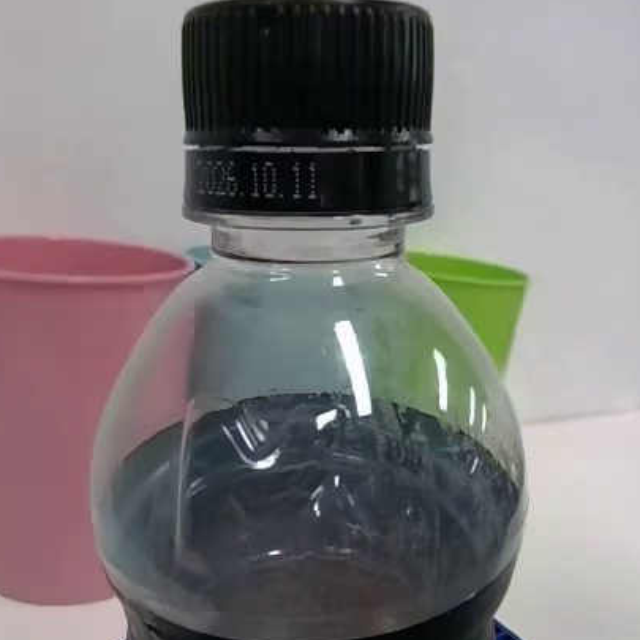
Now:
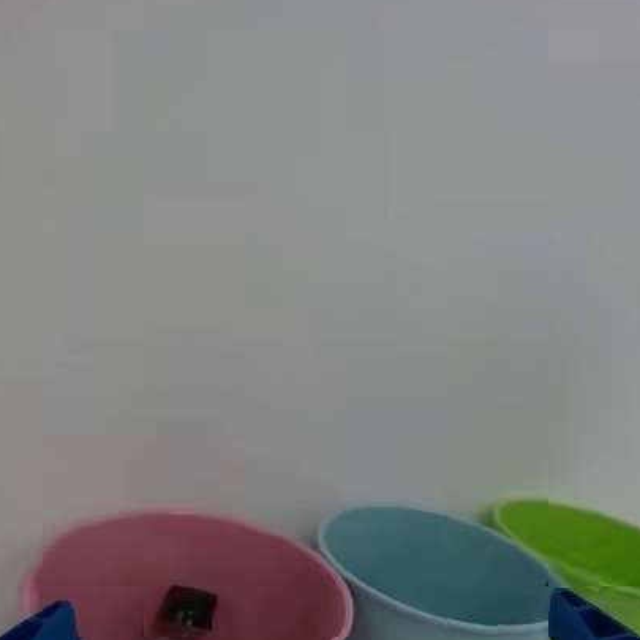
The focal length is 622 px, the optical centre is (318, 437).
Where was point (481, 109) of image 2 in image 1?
out of view
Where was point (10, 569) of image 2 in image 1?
out of view
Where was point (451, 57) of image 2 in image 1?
out of view
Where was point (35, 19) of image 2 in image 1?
out of view
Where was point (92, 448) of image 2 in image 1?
out of view
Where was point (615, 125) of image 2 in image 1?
out of view
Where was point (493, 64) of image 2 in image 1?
out of view
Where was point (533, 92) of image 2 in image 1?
out of view
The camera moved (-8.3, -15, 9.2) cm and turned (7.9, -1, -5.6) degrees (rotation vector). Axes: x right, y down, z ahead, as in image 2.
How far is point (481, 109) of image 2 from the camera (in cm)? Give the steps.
In image 1: out of view, so can't triangulate
Estimated depth ≈ 41.6 cm
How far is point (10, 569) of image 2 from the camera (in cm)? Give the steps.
In image 1: out of view, so can't triangulate
Estimated depth ≈ 37.9 cm
